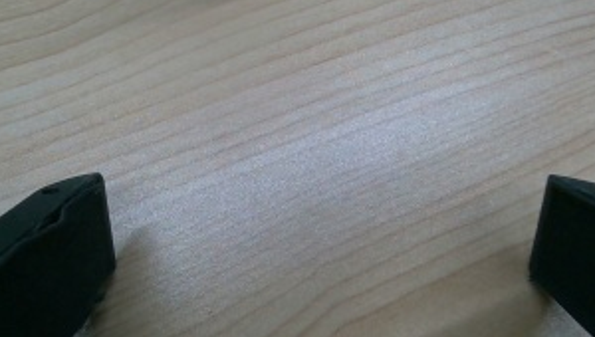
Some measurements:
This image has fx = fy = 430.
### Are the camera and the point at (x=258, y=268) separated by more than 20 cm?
No

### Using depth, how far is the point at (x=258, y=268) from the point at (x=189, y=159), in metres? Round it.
0.03 m

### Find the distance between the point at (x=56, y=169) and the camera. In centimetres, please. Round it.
10 cm

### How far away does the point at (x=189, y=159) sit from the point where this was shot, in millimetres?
107 mm

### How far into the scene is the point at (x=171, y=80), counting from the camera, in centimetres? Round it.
12 cm

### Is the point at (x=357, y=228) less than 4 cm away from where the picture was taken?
No

